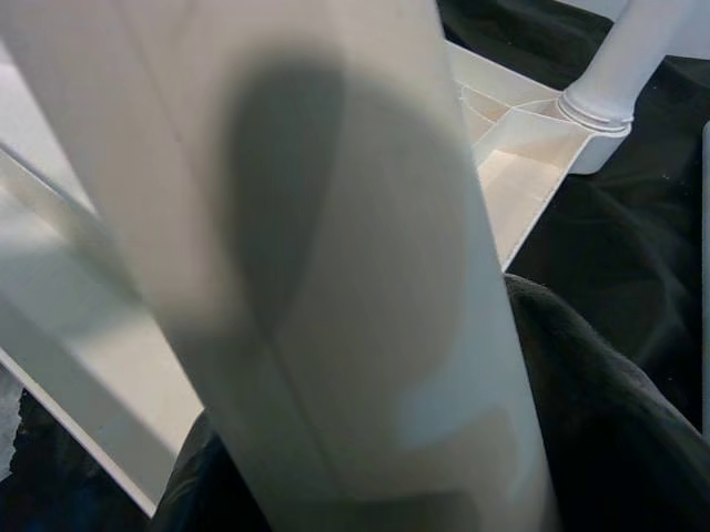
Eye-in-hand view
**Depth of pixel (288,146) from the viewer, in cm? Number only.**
4.7

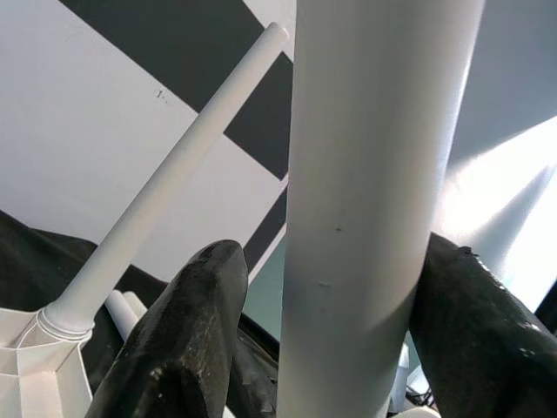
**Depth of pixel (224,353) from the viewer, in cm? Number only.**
7.7

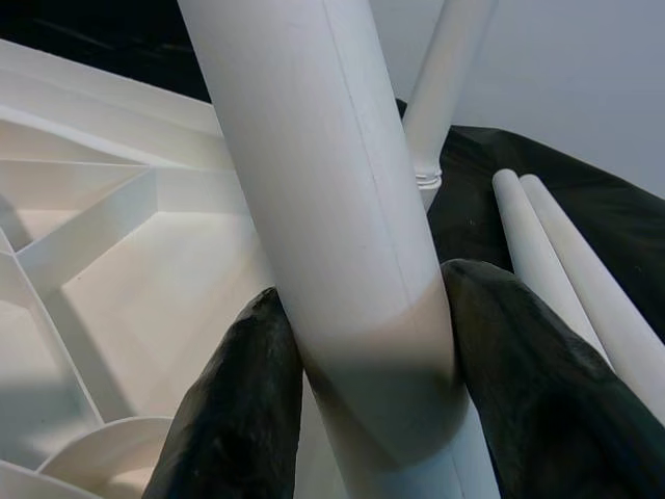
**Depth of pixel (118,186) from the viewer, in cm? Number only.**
23.2

